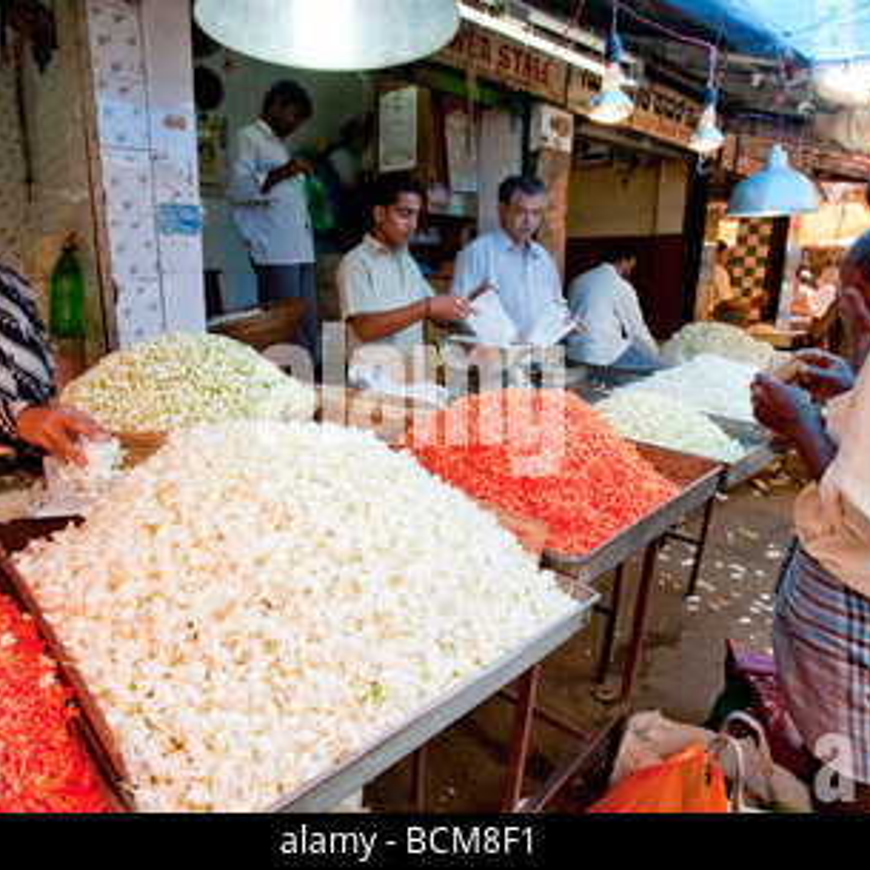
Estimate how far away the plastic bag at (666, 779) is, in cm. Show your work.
Edges: (587, 810), (727, 809)
True size ≈ 38.5 cm
Size in pixels = √((727 − 587)² + (810 − 809)²) = 140 px
Focal length ≈ 610 px
Distance from the camera = focal length × true size / size in pixels = 610 × 38.5 / 140 = 167.8 cm
